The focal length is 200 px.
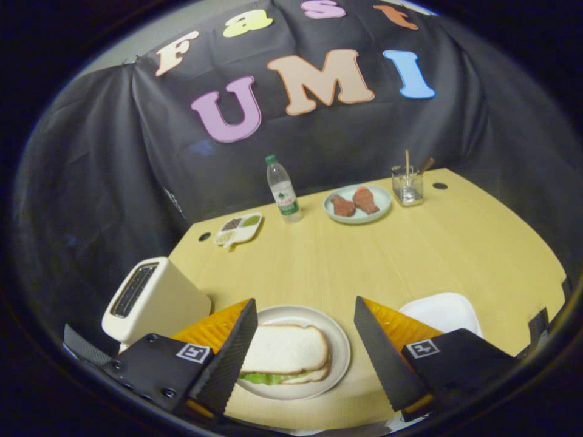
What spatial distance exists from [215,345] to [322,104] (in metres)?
0.871

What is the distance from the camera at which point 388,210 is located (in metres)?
0.549

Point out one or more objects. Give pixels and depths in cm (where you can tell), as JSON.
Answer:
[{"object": "bread slice", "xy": [285, 347], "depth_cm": 24.1}, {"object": "white tray", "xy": [443, 311], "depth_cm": 22.2}, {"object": "water bottle", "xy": [282, 189]}, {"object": "small divided dish", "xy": [239, 229], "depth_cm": 67.2}, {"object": "clear glass", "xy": [407, 185]}, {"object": "round plate", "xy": [339, 355], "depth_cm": 21.9}]

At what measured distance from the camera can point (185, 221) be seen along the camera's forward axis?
1009mm

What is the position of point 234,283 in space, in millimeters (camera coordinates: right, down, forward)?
(-143, 180, 448)

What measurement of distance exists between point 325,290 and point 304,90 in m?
0.811

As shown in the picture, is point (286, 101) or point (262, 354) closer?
point (262, 354)

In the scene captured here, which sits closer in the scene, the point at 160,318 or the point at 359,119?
the point at 160,318

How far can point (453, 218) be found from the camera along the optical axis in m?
0.421

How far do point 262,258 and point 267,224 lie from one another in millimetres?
194

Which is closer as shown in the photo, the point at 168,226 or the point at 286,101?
the point at 286,101

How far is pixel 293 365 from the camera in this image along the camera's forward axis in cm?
20.6

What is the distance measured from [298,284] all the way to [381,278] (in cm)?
17.3

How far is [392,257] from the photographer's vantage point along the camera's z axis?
388 millimetres

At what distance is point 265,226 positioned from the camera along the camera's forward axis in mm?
678

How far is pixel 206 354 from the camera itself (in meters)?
0.061

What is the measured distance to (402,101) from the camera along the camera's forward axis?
2.015 ft

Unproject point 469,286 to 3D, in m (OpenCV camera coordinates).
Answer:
(0.334, 0.145, 0.241)
